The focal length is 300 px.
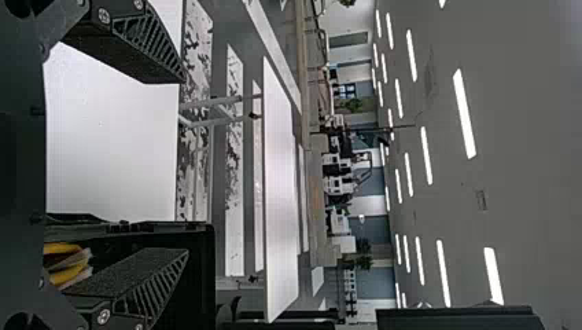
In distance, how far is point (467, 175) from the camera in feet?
13.807

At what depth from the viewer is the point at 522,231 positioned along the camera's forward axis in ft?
9.577

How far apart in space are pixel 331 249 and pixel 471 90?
4152mm

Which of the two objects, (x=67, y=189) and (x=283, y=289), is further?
(x=283, y=289)

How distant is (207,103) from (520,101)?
2.855m

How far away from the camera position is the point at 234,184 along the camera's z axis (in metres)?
2.761

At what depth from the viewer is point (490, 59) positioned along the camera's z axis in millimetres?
3296

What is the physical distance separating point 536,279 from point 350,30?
795.1 cm

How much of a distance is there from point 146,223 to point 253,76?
11.300 feet

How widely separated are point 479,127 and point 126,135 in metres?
4.122

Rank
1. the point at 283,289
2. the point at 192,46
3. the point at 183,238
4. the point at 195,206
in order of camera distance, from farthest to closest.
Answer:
the point at 192,46 → the point at 195,206 → the point at 283,289 → the point at 183,238

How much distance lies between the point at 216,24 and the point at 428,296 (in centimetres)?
715.3

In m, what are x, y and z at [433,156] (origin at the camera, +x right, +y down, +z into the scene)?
(2.706, -0.149, 5.859)

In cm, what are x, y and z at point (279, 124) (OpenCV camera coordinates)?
(-8.8, -21.2, 161.6)

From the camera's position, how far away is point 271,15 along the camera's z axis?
15.499 feet

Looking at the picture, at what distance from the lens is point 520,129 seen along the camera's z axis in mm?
2817

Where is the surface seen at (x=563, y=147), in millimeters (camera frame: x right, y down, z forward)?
(2068, -122, 2284)

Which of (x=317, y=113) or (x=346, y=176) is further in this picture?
(x=346, y=176)

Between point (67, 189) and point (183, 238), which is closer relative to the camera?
point (67, 189)

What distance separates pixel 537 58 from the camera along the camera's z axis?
2523mm

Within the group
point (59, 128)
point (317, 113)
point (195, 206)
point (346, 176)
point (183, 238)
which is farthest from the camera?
point (346, 176)

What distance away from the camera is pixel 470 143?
3.914 m

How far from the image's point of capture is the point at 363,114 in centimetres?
1018.1
